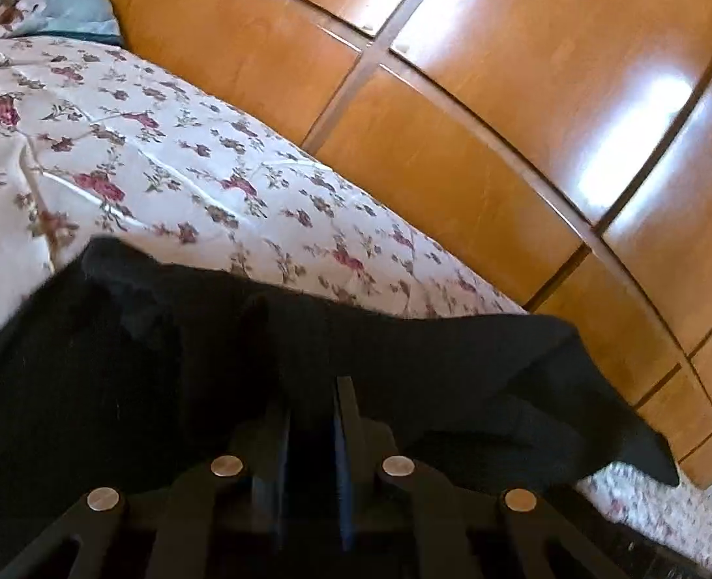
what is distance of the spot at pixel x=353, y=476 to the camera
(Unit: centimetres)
7.5 cm.

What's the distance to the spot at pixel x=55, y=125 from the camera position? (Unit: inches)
7.3 in.

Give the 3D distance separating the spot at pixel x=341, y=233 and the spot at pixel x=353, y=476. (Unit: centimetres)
27.0 cm.

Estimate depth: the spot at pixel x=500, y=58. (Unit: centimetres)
40.9 cm.

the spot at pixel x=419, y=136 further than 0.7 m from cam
No.

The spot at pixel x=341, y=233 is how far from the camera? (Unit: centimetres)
33.2 cm.

